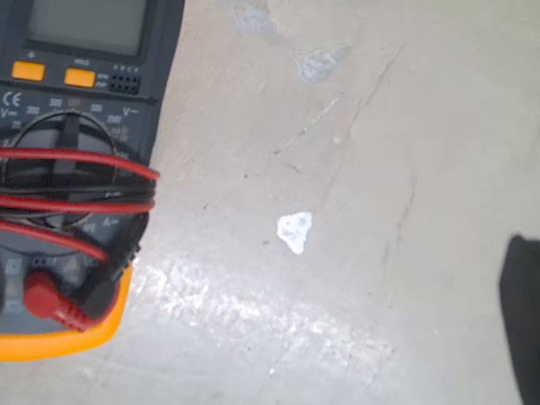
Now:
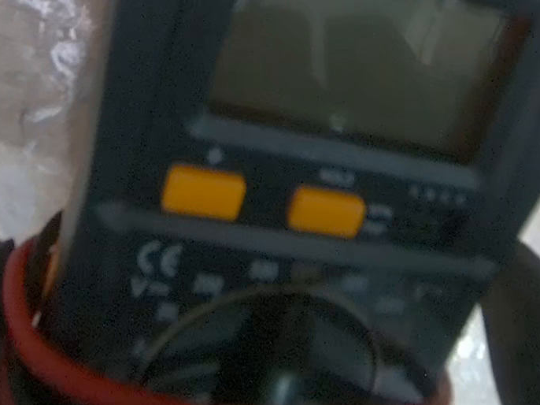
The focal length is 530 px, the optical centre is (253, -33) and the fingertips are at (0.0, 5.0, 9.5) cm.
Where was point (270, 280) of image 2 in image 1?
[59, 107]
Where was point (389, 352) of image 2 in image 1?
[118, 145]
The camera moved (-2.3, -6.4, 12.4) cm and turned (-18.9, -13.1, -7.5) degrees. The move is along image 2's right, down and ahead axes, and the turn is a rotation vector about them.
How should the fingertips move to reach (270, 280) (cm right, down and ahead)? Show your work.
In image 1: (59, 107)
Lens distortion: small
With the camera's turn undone = (59, 107) rotated by (18.9, 13.1, 7.5) degrees = (187, -91)
Parallax in y = -91 - 280 = -371 px
Pixels from centre = -91 - (-33) = -58 px
Depth = (focal length * move down - pixels from centre * move ahead) / parallax = (530 * (-6.4) - (-58) * 12.4) / (-371) = (-3392 - (-719.2)) / (-371) = -2672.8 / (-371) = 7.2 cm
Right of the camera ~ 0.2 cm
Down from the camera ~ 4.0 cm
From the fingertips = (right, down, depth) - fingertips = (0.2, 4.0, 7.2) - (0.0, 5.0, 9.5) = (0.2, -1.0, -2.3) cm
Is that point where the fingertips would close? no
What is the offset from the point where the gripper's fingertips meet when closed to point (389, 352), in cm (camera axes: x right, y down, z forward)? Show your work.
In image 1: (118, 145)
Lens distortion: small
With the camera's turn undone = (118, 145) rotated by (18.9, 13.1, 7.5) degrees = (237, -49)
Parallax in y = -49 - 352 = -401 px
Pixels from centre = -49 - (-33) = -16 px
Depth = (focal length * move down - pixels from centre * move ahead) / parallax = (530 * (-6.4) - (-16) * 12.4) / (-401) = (-3392 - (-198.4)) / (-401) = -3193.6 / (-401) = 8.0 cm
Right of the camera ~ 2.1 cm
Down from the camera ~ 5.4 cm
From the fingertips = (right, down, depth) - fingertips = (2.1, 5.4, 8.0) - (0.0, 5.0, 9.5) = (2.1, 0.4, -1.5) cm
Is that point where the fingertips would close? maybe
